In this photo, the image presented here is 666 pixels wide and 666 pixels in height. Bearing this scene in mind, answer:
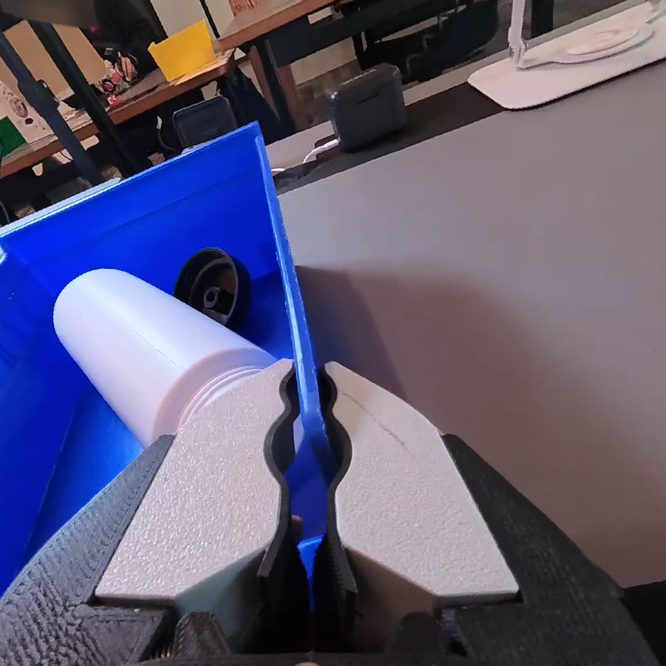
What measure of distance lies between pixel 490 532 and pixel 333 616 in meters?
0.099

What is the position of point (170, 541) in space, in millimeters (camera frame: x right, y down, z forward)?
(-27, 35, 65)

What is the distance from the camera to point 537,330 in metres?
0.233

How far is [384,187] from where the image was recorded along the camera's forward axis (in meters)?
0.422

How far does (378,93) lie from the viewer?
1.602ft

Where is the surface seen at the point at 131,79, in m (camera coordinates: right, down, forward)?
(-0.873, -1.052, 1.974)

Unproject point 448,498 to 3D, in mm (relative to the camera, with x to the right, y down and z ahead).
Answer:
(21, 31, 76)

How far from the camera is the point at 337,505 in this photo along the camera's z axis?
7.4 centimetres

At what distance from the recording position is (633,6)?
550 mm

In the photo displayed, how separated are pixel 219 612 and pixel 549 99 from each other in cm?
50.5

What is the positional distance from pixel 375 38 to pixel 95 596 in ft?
7.724

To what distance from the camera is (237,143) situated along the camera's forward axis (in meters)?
0.311

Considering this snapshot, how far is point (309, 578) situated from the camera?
0.416 ft

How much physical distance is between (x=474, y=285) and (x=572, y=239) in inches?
2.61

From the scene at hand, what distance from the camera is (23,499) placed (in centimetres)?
21.8

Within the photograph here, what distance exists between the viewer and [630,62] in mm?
444
